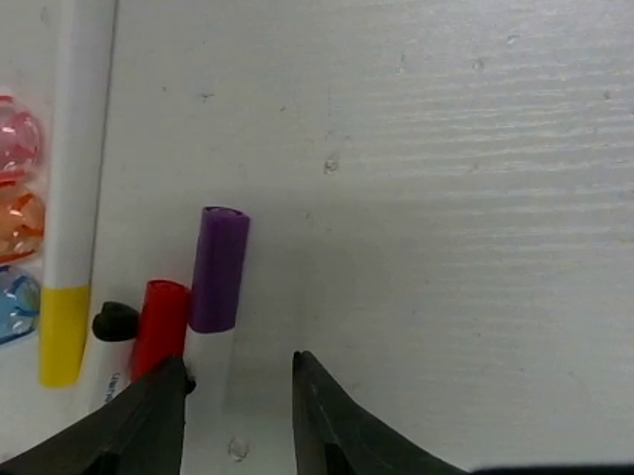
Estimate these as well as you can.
Q1. Suppose I mirror this picture across its vertical axis. Would the purple-capped marker at pixel (219, 270) then appear on the left or right?
A1. Right

Q2. If I push the purple-capped marker at pixel (219, 270) from its right side, will it move toward the centre or away from the centre of the photo?
A2. Away from the centre

